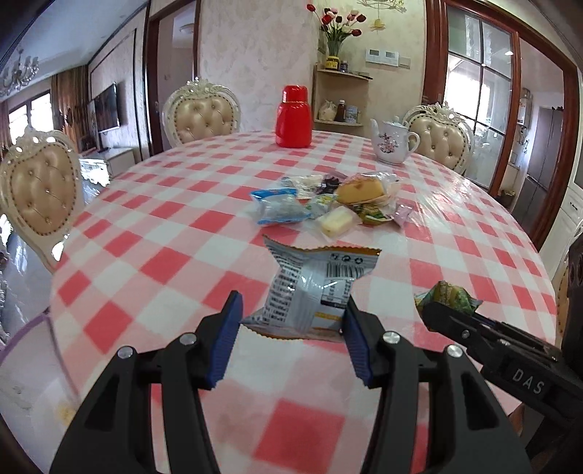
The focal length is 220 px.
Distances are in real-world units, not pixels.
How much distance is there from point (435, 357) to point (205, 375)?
8.7 centimetres

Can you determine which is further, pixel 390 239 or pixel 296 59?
pixel 296 59

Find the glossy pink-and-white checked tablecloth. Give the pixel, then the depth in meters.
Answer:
(163,233), 0.314 meters

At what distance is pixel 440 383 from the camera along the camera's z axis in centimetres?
5.4

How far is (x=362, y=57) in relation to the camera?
1164mm

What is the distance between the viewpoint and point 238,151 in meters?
0.705

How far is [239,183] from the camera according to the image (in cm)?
47.6

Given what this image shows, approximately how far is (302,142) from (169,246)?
0.625 m

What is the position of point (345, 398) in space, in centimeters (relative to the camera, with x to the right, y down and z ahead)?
(4.5, 12.9, 14.6)

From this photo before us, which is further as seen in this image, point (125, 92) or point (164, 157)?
point (125, 92)

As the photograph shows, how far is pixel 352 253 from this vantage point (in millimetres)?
110

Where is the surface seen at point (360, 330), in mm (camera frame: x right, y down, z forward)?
(28, 37, 83)

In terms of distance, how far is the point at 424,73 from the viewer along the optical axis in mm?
1032

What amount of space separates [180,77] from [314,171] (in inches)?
117.58

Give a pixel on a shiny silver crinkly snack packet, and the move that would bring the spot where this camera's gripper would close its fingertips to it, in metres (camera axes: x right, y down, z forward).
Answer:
(310, 288), offset (0.009, -0.013, -0.030)

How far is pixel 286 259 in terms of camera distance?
0.108m

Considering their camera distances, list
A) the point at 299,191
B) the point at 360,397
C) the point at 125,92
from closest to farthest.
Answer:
the point at 360,397 → the point at 299,191 → the point at 125,92

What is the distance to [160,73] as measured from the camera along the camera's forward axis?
1809 millimetres

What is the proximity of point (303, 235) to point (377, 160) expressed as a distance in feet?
1.821
